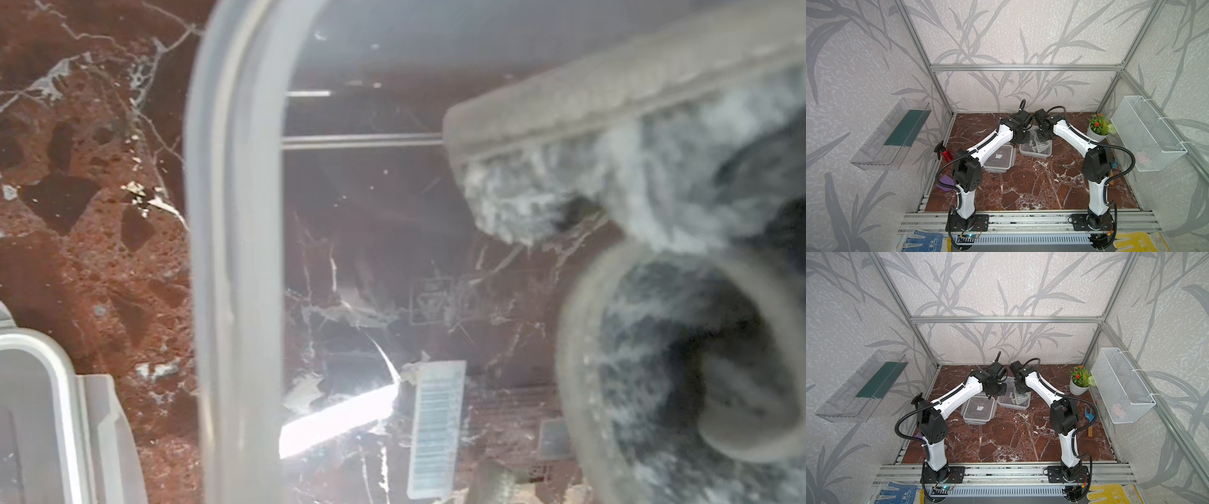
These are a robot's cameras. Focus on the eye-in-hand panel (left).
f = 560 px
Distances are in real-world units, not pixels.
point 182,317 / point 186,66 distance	0.100 m.
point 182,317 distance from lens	0.229 m.
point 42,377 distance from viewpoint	0.203 m.
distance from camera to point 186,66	0.239 m.
